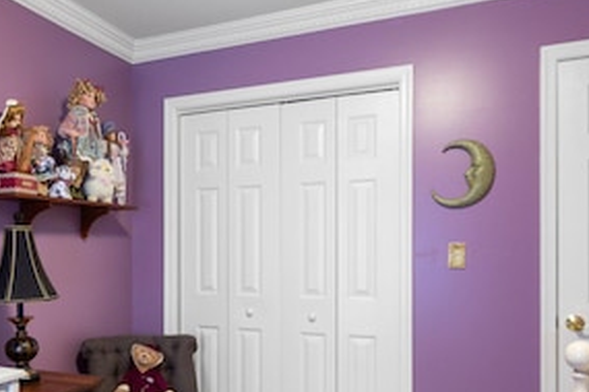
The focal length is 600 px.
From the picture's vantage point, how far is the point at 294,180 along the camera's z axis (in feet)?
10.8

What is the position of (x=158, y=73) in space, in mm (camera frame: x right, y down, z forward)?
(-813, -705, 3565)

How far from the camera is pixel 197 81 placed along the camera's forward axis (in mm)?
3490

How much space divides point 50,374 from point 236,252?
50.0 inches

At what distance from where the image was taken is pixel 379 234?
3.12 meters

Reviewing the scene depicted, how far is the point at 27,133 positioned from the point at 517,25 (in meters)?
2.24

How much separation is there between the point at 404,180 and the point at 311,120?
593mm

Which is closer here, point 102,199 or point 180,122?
point 102,199

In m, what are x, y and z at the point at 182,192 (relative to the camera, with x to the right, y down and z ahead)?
(-0.66, -0.01, 3.47)

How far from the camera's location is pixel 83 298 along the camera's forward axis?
9.85 feet

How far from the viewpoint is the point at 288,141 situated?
10.9 ft

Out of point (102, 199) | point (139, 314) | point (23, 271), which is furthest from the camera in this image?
point (139, 314)

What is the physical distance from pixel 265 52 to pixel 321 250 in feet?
3.64

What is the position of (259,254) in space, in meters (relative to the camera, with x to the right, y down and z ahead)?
(-0.21, 0.33, 3.32)

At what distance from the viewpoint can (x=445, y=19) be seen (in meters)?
3.12

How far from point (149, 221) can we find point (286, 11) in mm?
1356

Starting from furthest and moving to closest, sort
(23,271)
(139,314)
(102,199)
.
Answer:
(139,314) → (102,199) → (23,271)

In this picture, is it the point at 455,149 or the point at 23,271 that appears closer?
the point at 23,271

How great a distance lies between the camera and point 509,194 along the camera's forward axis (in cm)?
293

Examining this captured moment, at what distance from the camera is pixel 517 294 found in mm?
2869

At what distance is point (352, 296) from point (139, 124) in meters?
1.60

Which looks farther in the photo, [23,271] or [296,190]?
[296,190]

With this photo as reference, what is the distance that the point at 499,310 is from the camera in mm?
2879
